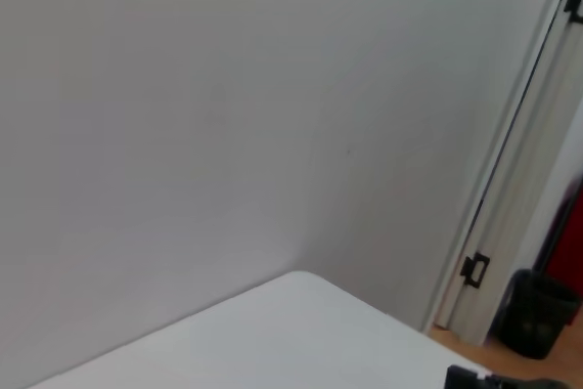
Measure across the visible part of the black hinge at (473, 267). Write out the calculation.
Real size ~ 10.1 cm
Edges: (466, 285), (480, 253)
Apparent size = sqrt((480 - 466)**2 + (285 - 253)**2) = 35 px
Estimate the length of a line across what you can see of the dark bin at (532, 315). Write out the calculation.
Real size ~ 23.5 cm
Edges: (515, 352), (552, 279)
Apparent size = sqrt((552 - 515)**2 + (352 - 279)**2) = 82 px
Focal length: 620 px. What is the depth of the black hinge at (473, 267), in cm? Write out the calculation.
Distance = focal length * real size / apparent size = 620 * 10.1 / 35 = 178.9 cm
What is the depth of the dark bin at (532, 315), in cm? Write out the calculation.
Distance = focal length * real size / apparent size = 620 * 23.5 / 82 = 177.7 cm
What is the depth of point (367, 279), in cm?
94.6
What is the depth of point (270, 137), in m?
0.597
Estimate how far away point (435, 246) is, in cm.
116.0
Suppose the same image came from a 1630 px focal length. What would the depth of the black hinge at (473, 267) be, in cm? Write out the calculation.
Distance = focal length * real size / apparent size = 1630 * 10.1 / 35 = 470.4 cm
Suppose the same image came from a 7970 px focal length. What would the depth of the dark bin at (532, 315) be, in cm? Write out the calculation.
Distance = focal length * real size / apparent size = 7970 * 23.5 / 82 = 2284.1 cm
